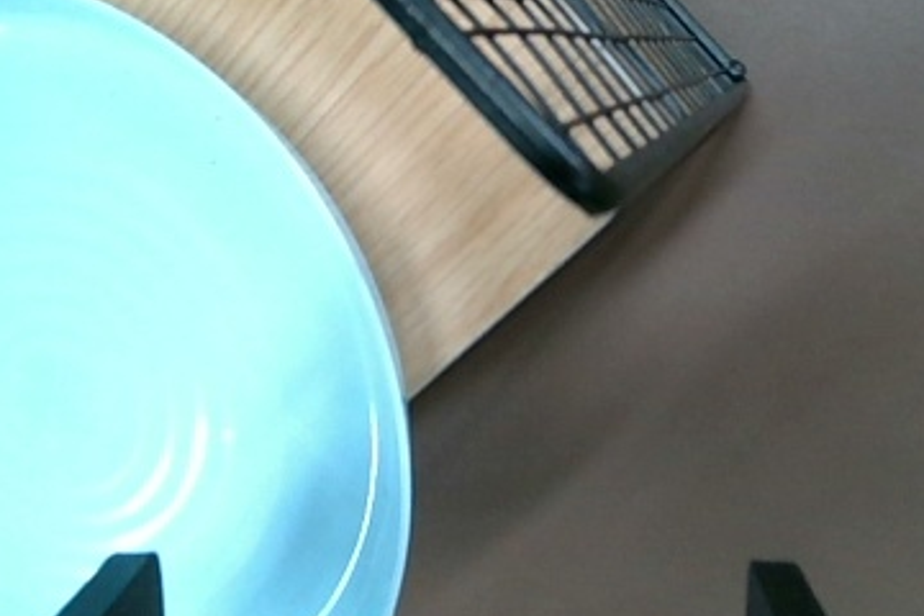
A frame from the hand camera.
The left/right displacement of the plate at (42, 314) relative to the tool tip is 98 millimeters left.
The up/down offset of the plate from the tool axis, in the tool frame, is 32 millimeters up.
